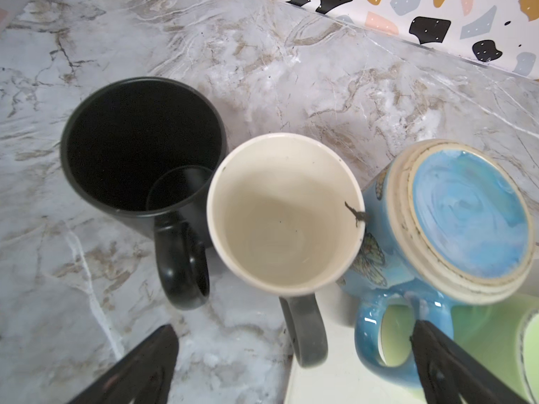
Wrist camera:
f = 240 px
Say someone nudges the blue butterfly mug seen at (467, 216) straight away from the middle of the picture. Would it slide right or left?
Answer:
right
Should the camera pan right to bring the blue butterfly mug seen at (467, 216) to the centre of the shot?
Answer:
yes
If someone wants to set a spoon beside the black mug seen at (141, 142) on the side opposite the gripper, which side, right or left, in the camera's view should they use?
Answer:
left
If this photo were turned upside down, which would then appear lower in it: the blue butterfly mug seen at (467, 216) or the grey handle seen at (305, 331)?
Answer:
the blue butterfly mug
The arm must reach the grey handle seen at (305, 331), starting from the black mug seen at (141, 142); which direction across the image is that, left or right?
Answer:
right
